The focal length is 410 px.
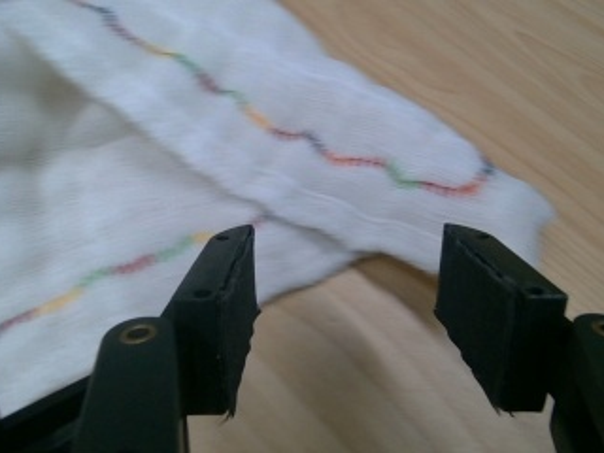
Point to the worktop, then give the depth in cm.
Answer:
(499, 85), 19.1 cm

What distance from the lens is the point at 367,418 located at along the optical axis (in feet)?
0.402

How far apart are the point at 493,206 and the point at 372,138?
0.178 feet

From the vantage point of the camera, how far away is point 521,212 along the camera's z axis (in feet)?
0.514

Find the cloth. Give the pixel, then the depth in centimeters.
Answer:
(197, 161), 15.4 centimeters

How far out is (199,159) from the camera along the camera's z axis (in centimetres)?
15.4

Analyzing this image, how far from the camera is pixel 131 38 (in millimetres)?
178

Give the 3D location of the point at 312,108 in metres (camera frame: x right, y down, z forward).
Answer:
(0.005, -0.050, 0.174)

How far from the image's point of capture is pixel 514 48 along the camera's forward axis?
0.204 meters

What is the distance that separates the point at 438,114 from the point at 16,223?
171 mm

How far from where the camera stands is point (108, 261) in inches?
5.53

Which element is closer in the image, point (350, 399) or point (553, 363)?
point (553, 363)

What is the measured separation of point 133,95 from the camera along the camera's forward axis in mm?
167

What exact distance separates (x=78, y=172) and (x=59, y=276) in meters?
0.041

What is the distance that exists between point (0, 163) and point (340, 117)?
13.1 centimetres

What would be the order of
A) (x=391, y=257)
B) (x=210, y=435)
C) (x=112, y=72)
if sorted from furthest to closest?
(x=112, y=72), (x=391, y=257), (x=210, y=435)

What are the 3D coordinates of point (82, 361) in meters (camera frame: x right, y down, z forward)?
(-0.059, 0.036, 0.111)

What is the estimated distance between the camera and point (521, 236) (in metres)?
0.149
